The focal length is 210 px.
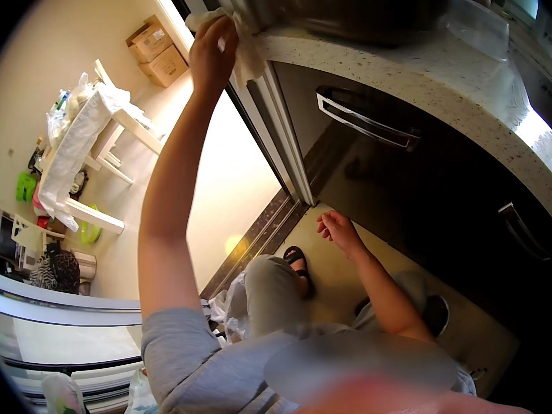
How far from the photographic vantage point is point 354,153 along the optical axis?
1002 millimetres

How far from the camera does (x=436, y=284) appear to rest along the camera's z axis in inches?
24.80

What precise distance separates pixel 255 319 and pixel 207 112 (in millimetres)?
474

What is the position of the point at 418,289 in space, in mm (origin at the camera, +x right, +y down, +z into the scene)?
(295, 172, 345)

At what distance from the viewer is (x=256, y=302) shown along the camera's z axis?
0.47 meters

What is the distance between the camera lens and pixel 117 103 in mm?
824

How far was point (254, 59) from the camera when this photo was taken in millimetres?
276

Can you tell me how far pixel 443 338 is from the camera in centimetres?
54.6

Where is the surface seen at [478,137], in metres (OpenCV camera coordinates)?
(0.227, -0.082, 0.146)

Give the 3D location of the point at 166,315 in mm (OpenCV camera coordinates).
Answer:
(-110, 105, 168)

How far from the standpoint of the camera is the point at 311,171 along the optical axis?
1.00m

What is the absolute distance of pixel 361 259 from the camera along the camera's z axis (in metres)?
0.37

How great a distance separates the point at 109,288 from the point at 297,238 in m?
1.71

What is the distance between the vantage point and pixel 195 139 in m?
0.26
